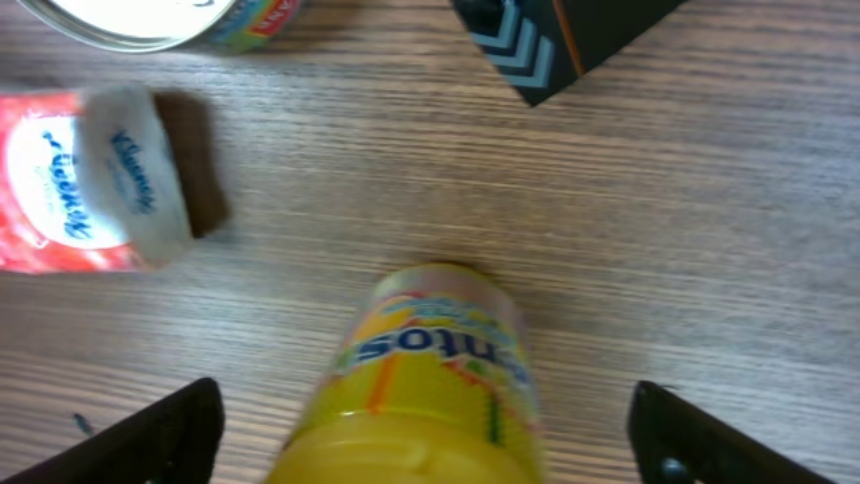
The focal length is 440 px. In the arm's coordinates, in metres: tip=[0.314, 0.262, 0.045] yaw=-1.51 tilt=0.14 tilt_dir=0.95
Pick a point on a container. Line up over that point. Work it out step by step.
Container: pixel (419, 416)
Where the gripper would land: (444, 289)
Error right in the image ≈ 0.001 m
Error up in the image ≈ 0.010 m (measured in the arm's xy plane; from this camera angle, the point appears below the landing spot)
Image right, in the arm's axes = (cos(yaw), sin(yaw)) = (cos(-1.51), sin(-1.51)) = (0.061, -0.998)
Image up, in the arm's axes = (-sin(yaw), cos(yaw)) = (0.998, 0.061)
Move = error right × image right + error up × image up = 0.001 × (0.061, -0.998) + 0.010 × (0.998, 0.061) = (0.010, 0.000) m
Target = tip + move = (0.314, 0.262) + (0.010, 0.000) = (0.324, 0.262) m
Length of the move = √(0.010² + 0.000²) = 0.010 m
Lined up already (within 0.02 m)? 0.010 < 0.02, so yes
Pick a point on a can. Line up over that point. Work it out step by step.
Can: pixel (124, 26)
Where the gripper would land: (444, 289)
Error right in the image ≈ -0.073 m
Error up in the image ≈ 0.078 m
Image right, in the arm's axes = (cos(yaw), sin(yaw)) = (cos(-1.51), sin(-1.51)) = (0.061, -0.998)
Image up, in the arm's axes = (-sin(yaw), cos(yaw)) = (0.998, 0.061)
Move = error right × image right + error up × image up = -0.073 × (0.061, -0.998) + 0.078 × (0.998, 0.061) = (0.073, 0.078) m
Target = tip + move = (0.314, 0.262) + (0.073, 0.078) = (0.387, 0.340) m
Length of the move = √(0.073² + 0.078²) = 0.107 m
Lined up already (within 0.02 m)? 0.107 ≥ 0.02, so no
